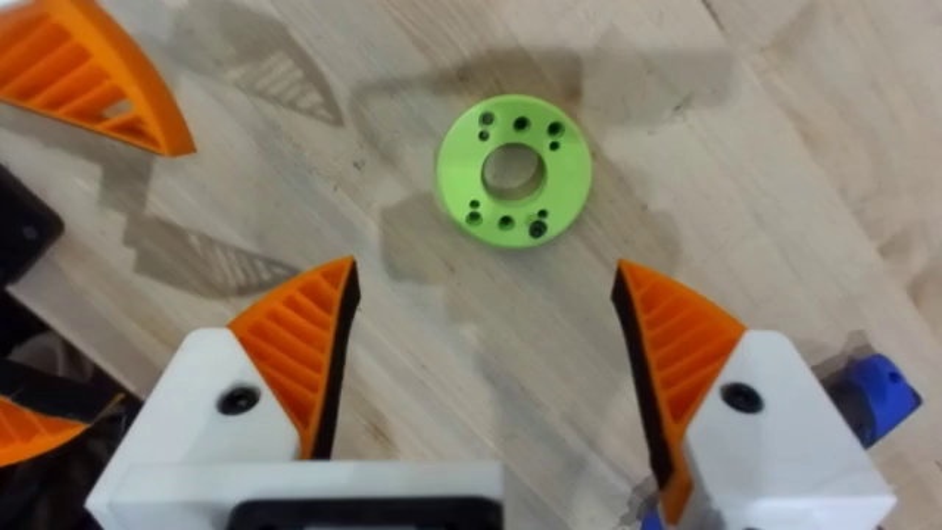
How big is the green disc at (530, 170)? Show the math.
Physical size ≈ 8.7 cm
Edge pixels: (437, 170), (590, 170)
Apparent size = 590 − 437 = 153 px
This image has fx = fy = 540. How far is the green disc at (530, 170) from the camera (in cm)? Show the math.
Distance from the camera = focal length × physical size ÷ apparent size = 540 × 8.7 ÷ 153 = 30.7 cm
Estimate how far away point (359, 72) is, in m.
0.309
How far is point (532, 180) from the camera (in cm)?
32.3
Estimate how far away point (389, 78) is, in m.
0.310
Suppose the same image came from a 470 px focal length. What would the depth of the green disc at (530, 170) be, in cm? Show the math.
Distance from the camera = focal length × physical size ÷ apparent size = 470 × 8.7 ÷ 153 = 26.7 cm
